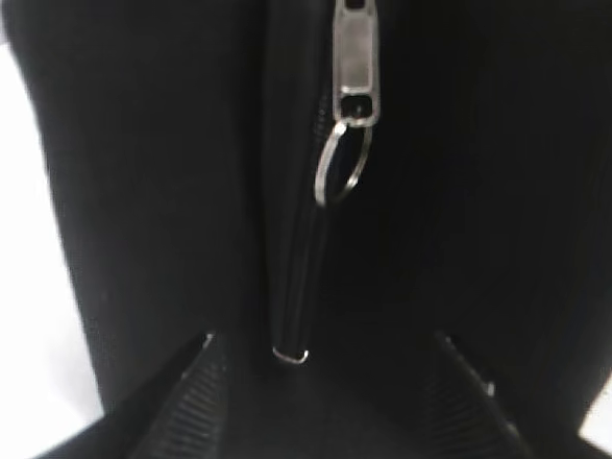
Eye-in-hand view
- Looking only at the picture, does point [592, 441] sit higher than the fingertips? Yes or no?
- No.
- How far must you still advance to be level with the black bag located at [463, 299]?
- 0.7cm.
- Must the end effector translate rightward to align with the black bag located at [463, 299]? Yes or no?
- yes
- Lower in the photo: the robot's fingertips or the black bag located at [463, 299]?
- The robot's fingertips.
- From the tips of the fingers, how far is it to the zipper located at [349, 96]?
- roughly 6.6cm
